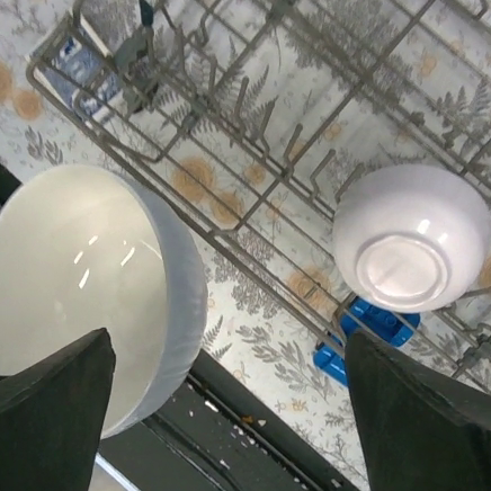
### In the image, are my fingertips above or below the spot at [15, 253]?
below

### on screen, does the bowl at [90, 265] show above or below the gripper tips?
above

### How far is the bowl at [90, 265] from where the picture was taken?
~10in

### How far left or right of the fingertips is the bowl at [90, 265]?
left: 3in

